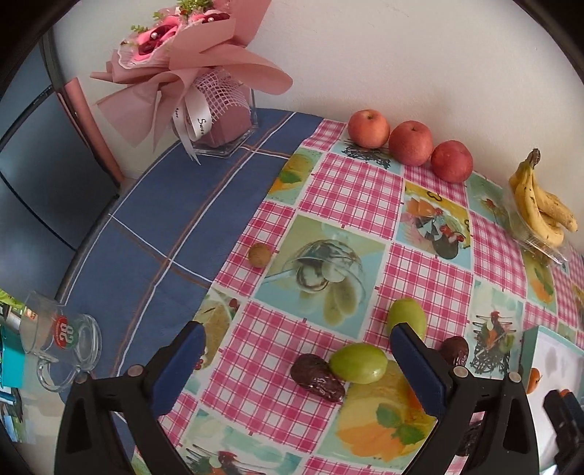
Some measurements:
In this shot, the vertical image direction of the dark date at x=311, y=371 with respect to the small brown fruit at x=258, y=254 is down.
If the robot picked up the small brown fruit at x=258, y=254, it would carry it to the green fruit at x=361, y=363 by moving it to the right in the frame.
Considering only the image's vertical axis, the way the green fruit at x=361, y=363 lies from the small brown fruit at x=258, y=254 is down.
